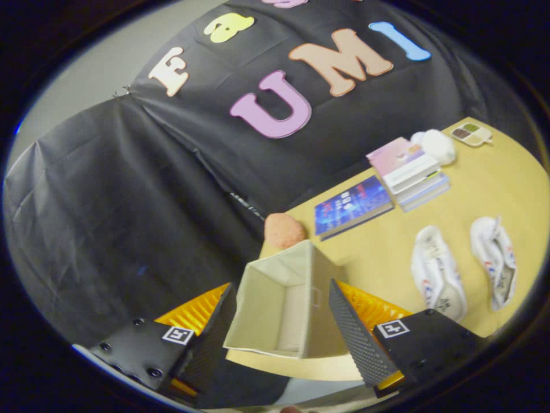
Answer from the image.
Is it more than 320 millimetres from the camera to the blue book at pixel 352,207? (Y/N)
Y
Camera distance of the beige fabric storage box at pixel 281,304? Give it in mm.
Depth: 464 millimetres.
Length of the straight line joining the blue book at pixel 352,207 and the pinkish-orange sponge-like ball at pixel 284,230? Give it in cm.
approx 25.0 centimetres
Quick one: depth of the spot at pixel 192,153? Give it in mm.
About 924 millimetres.
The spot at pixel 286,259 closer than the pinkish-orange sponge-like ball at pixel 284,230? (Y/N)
Y
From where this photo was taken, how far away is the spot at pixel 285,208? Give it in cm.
It's 106.1 centimetres away.
